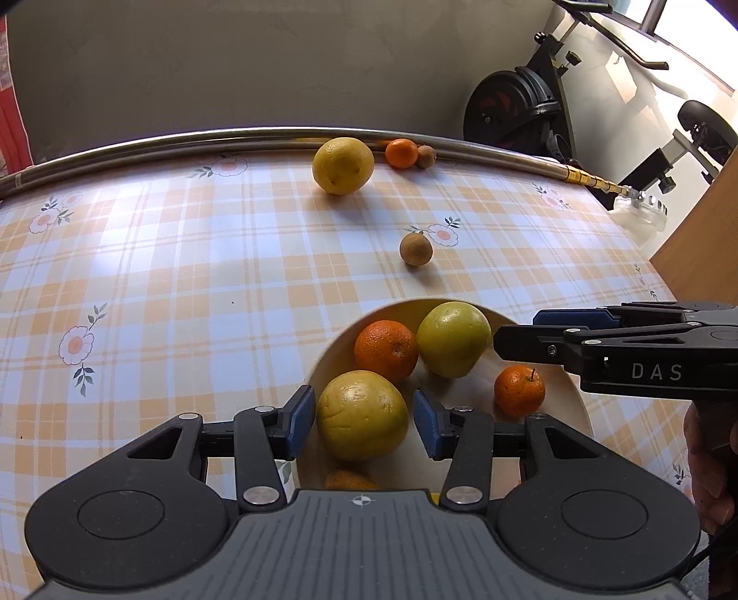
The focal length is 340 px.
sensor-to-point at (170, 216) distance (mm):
263
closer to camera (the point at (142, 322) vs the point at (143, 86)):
point at (142, 322)
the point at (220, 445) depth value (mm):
91
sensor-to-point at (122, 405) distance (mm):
167
